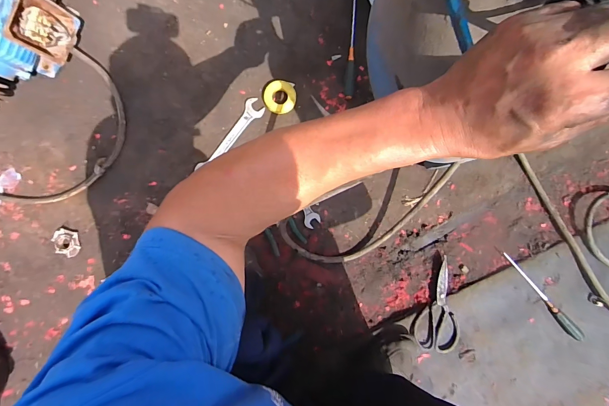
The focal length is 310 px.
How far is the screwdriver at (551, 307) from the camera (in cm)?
69.2
